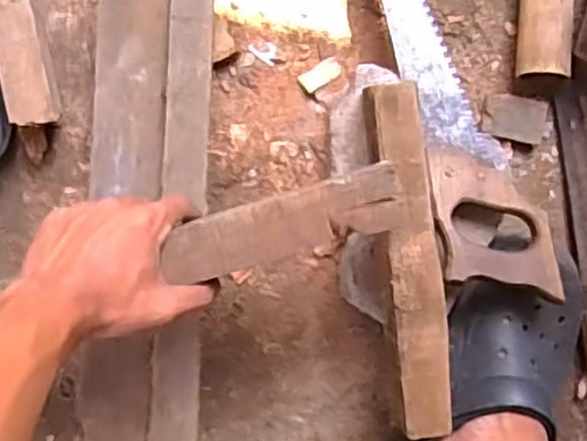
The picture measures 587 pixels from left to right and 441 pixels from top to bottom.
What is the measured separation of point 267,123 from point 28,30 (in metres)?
0.222

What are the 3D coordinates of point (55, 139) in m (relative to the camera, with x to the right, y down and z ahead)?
(-0.214, -0.075, 0.680)

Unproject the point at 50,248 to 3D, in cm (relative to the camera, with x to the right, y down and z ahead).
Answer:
(-15.7, 1.6, 50.0)

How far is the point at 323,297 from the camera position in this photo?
71.1 cm

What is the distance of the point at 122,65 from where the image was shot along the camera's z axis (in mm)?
640

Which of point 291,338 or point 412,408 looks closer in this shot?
point 412,408

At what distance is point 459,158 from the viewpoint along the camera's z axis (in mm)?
625

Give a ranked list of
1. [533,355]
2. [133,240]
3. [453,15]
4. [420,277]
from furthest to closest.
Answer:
[453,15] > [533,355] > [420,277] > [133,240]

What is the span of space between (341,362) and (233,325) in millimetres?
106

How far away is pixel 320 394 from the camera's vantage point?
0.718 metres

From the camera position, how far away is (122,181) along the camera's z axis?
0.644 m

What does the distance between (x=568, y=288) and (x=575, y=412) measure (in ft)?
0.498

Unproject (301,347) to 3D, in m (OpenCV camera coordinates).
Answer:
(0.008, 0.114, 0.715)

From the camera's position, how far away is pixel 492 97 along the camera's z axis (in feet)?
2.368

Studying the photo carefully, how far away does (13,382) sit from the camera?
0.364 metres

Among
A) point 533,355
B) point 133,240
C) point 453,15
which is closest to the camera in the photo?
point 133,240

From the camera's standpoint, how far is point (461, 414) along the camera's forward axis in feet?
2.123

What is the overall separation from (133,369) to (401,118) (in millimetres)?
305

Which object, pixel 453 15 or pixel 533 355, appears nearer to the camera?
pixel 533 355

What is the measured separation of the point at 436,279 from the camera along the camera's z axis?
586 mm

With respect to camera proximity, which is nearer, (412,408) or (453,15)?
(412,408)

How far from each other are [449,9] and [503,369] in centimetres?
33.8

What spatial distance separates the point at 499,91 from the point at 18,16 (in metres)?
0.442
